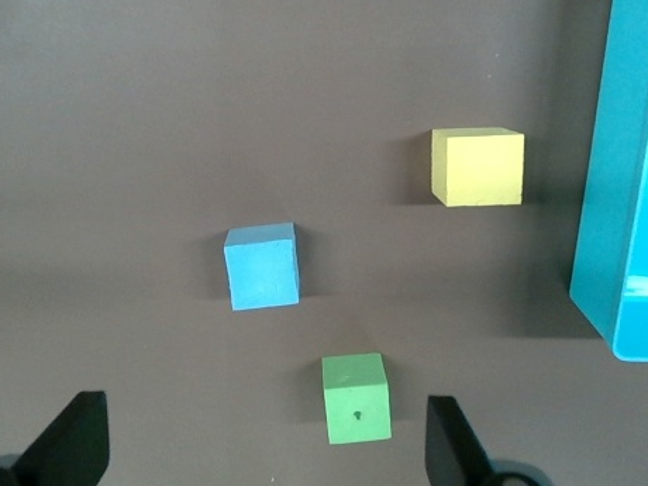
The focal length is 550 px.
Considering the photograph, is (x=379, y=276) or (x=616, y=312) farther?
(x=379, y=276)

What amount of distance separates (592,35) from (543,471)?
457mm

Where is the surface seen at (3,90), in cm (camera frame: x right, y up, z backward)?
(-29.4, 13.9, -47.9)

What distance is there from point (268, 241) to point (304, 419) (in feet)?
0.735

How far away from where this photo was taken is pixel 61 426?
0.426 ft

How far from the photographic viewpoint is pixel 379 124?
0.498 metres

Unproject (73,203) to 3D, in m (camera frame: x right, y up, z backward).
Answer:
(-0.240, 0.038, -0.513)

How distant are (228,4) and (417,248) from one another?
28.5cm

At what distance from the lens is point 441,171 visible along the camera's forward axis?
0.475 metres

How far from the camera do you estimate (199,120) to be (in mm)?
492

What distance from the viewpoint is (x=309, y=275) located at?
541 millimetres

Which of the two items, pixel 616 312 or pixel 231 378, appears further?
pixel 231 378

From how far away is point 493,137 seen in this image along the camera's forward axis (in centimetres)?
44.4

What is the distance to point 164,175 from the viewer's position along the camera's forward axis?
50.7cm

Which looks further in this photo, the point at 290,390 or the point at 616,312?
the point at 290,390

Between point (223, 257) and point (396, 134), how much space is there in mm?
203

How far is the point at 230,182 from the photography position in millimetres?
510

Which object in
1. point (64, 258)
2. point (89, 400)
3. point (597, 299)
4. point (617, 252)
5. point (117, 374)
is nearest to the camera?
point (89, 400)

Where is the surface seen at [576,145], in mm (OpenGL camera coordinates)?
(236, 91, -509)

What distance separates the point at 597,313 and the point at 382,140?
244 millimetres

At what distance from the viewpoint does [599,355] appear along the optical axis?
1.894 feet

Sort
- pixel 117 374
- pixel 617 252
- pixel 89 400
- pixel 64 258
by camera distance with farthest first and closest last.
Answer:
pixel 117 374 → pixel 64 258 → pixel 617 252 → pixel 89 400

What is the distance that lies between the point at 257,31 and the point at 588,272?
372mm
